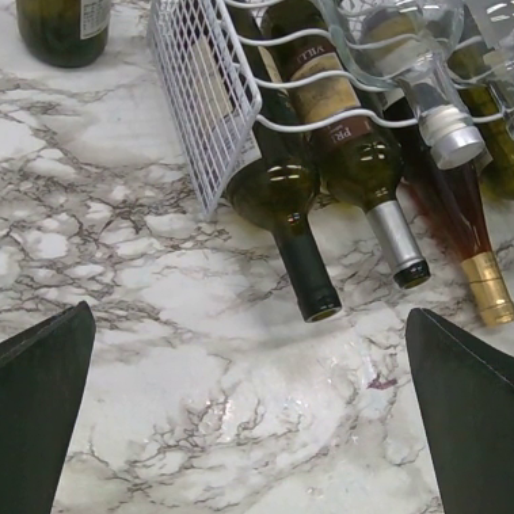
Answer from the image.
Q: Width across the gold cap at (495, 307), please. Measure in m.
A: 0.029 m
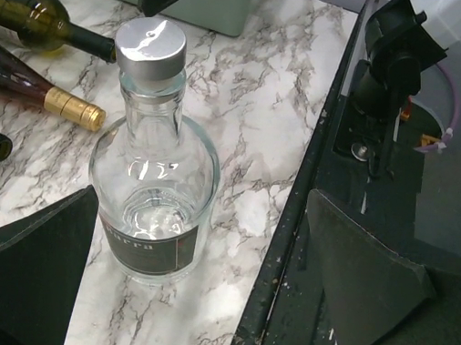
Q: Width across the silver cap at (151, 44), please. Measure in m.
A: 0.031 m
